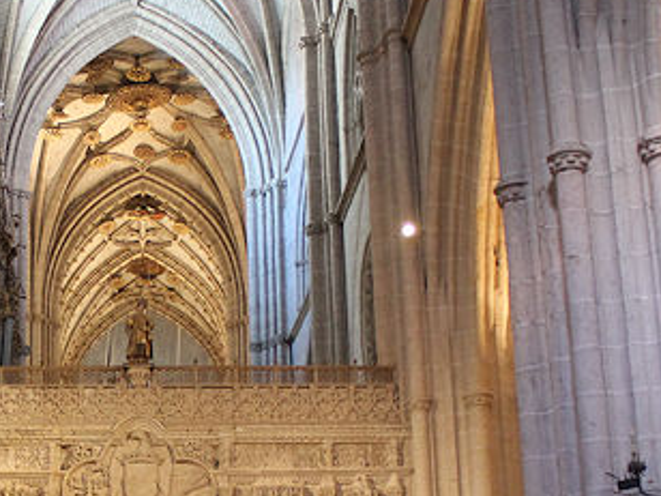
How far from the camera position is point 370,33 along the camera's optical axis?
2160cm

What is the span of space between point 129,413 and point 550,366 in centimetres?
884

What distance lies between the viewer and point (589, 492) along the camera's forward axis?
1126cm

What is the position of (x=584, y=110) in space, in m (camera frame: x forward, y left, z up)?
(12.26, -2.04, 1.10)

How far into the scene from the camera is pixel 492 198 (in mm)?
19022

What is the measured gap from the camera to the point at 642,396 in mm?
11331

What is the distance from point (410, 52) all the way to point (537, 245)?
354 inches

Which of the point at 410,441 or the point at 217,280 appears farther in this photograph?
the point at 217,280

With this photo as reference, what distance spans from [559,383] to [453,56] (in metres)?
7.19

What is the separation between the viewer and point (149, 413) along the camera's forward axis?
19.5 m

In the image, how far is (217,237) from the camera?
1879 inches

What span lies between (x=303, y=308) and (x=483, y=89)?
1403 cm

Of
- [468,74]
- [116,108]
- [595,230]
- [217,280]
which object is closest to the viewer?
[595,230]

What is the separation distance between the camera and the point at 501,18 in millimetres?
13321

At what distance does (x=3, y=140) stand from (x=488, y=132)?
20.0 meters

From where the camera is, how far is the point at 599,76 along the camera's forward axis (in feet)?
40.4

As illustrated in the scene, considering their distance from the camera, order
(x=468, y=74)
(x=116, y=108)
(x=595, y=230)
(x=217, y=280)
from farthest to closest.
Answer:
(x=217, y=280), (x=116, y=108), (x=468, y=74), (x=595, y=230)

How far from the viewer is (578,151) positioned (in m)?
12.0

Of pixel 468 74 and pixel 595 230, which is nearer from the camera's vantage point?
pixel 595 230

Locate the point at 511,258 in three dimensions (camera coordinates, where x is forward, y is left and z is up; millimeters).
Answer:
(12635, -1522, -101)

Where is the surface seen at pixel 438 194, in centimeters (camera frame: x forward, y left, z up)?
(1942, -139, 69)

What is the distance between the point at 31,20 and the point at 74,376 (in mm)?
17856
